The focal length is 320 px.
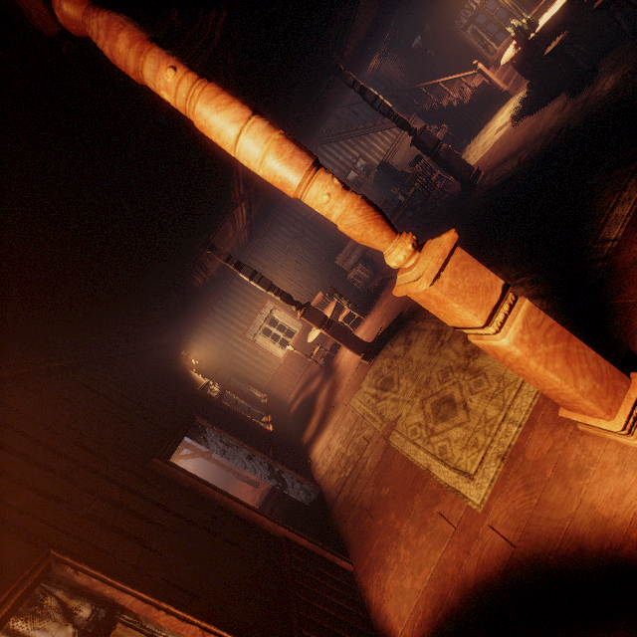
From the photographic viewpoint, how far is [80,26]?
4.87 ft

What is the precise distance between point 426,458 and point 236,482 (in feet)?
45.4

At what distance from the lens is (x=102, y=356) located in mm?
4543

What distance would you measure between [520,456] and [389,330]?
395cm

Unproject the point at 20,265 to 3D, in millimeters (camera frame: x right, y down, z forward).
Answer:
(-2278, -407, 2434)

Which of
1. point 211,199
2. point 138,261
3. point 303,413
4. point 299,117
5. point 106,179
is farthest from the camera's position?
point 303,413

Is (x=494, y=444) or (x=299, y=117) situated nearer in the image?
(x=494, y=444)

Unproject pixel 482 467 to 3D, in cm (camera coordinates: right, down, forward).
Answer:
(136, 124, 265)

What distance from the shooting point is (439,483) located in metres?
2.98

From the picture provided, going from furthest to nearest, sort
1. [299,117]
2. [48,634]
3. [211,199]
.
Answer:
[299,117]
[211,199]
[48,634]

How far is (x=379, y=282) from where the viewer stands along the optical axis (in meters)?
9.20

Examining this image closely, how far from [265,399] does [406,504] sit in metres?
6.29

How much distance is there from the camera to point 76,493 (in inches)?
86.0

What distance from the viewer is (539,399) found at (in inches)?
102

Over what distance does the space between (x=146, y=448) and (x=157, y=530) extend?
111cm

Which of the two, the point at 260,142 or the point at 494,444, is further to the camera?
the point at 494,444

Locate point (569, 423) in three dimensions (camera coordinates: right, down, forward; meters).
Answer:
(1.79, 0.75, 2.27)

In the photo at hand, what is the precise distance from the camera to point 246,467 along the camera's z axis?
4730 mm

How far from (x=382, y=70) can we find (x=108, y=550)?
1454cm

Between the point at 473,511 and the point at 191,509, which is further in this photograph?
the point at 191,509

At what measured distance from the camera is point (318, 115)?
841 cm

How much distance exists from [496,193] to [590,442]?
4.83 m

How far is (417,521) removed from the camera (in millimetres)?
2939
